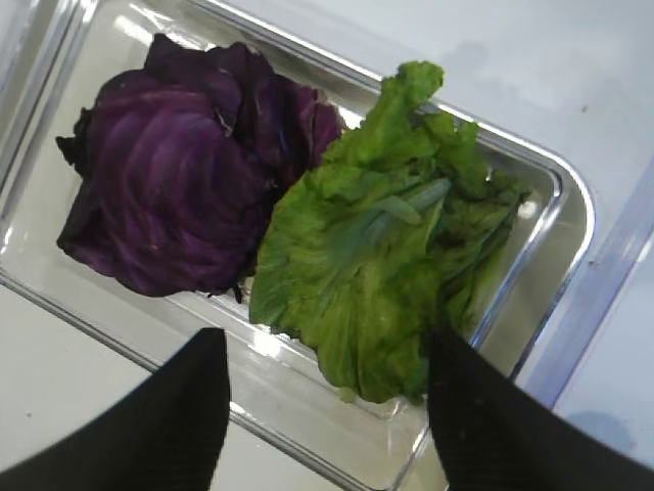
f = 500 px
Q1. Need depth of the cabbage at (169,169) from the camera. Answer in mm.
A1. 194

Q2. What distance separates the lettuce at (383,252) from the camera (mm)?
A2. 191

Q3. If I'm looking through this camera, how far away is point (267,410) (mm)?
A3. 238

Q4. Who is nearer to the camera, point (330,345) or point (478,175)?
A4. point (478,175)

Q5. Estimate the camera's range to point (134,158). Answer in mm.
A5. 197

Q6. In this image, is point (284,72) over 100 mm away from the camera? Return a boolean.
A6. true

